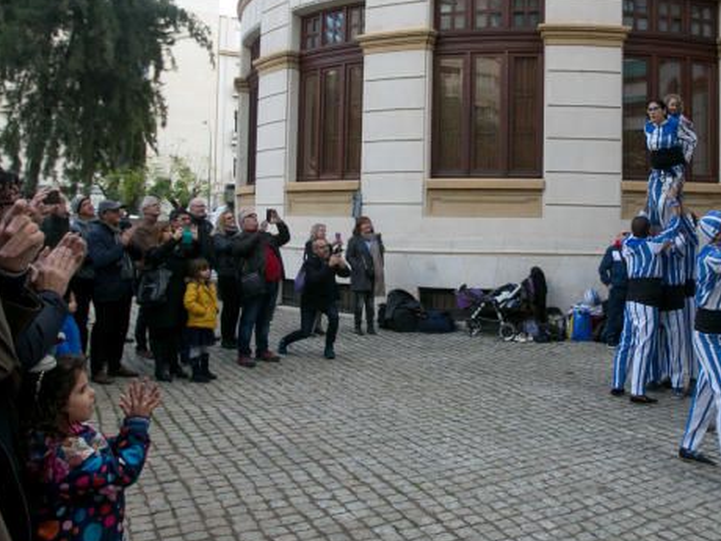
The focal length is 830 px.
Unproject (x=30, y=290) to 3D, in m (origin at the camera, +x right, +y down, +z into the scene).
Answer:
(-0.92, 0.05, 2.58)

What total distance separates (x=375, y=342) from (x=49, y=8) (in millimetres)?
12070

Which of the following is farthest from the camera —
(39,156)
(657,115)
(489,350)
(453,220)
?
(39,156)

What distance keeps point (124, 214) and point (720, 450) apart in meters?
7.48

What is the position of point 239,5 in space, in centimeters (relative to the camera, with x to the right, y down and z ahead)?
(-268, -602, 1903)

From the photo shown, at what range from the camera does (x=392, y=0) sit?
13.9 metres

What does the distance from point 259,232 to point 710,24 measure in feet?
27.9

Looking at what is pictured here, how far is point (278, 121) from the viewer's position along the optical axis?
16.1 metres

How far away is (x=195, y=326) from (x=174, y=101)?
6239cm

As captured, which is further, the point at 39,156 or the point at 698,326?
the point at 39,156

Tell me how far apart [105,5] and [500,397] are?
49.1ft

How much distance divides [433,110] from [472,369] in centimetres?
559

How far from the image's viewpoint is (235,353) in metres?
11.4

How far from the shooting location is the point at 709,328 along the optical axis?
565 cm

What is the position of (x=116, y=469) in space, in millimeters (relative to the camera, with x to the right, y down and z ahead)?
(-780, 646, 2978)

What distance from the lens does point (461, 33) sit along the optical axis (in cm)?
1362

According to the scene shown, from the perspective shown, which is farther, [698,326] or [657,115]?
[657,115]

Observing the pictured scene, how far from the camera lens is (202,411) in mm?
8114

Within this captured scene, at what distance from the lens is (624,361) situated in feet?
27.3

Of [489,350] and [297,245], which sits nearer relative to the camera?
[489,350]

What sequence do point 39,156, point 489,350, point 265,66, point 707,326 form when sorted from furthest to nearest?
point 39,156 → point 265,66 → point 489,350 → point 707,326

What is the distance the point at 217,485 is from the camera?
19.5 ft

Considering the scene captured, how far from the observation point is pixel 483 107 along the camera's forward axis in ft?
44.7
